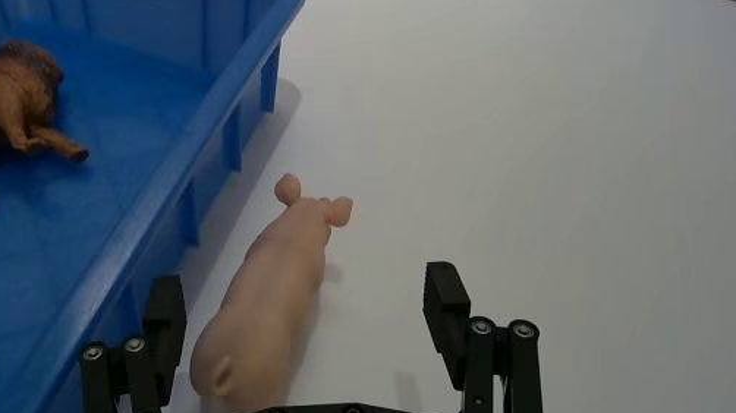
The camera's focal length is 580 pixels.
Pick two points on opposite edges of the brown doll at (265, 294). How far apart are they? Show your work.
Real size ≈ 2.8 cm
Endpoints: (232, 281), (310, 312)
Apparent size = √((310 - 232)² + (312 - 281)²) = 84 px
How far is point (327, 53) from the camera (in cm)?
36.3
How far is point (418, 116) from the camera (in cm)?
33.1
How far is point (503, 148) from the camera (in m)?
0.320
